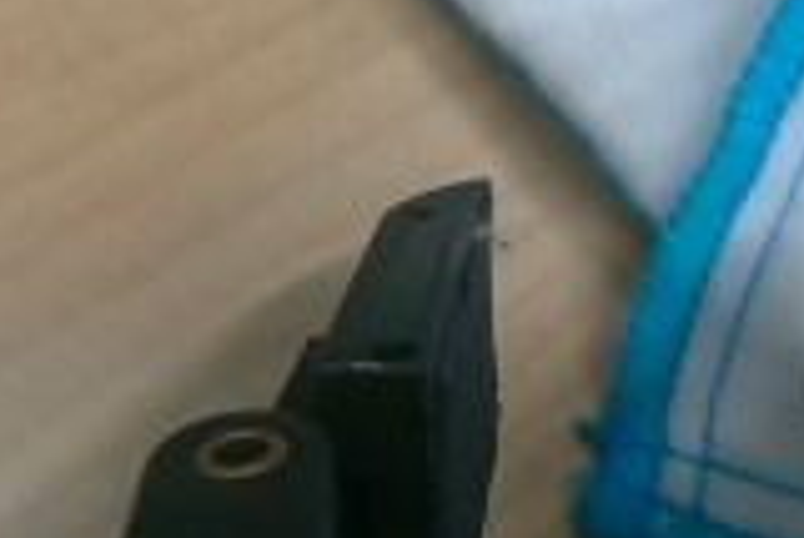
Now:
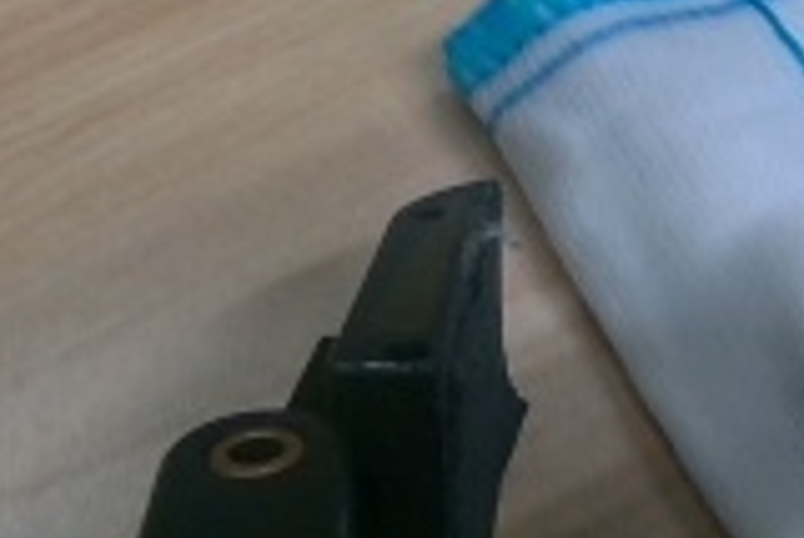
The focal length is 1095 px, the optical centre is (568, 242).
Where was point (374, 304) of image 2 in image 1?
on the gripper
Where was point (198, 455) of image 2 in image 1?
on the gripper
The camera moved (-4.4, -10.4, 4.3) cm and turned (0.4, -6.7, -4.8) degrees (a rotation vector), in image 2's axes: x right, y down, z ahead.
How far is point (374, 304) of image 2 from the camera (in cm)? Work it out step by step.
Match in image 1: it moves with the camera, so can't triangulate
Depth by eye ≈ 7.9 cm
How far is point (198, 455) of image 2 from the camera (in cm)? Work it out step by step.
Match in image 1: it moves with the camera, so can't triangulate
Depth by eye ≈ 6.8 cm
